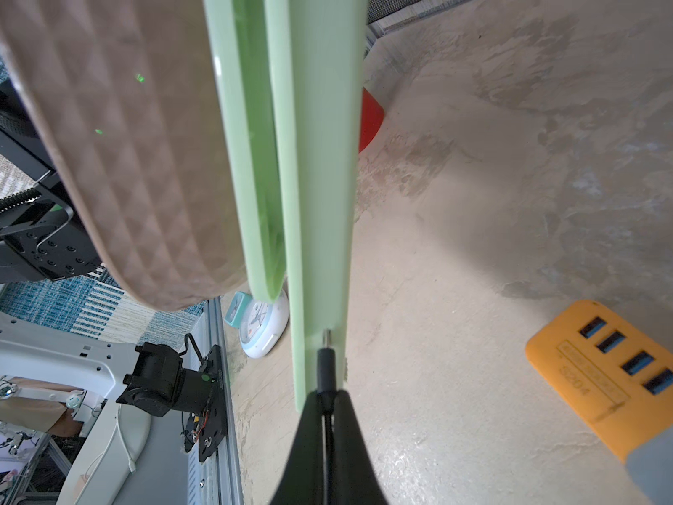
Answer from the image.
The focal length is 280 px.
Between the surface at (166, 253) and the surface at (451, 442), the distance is twenty-three centimetres.
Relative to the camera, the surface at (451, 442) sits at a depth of twenty-two centimetres.
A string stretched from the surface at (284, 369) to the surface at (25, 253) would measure thirty centimetres.
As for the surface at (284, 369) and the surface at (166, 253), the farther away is the surface at (284, 369).
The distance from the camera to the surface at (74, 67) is six centimetres.
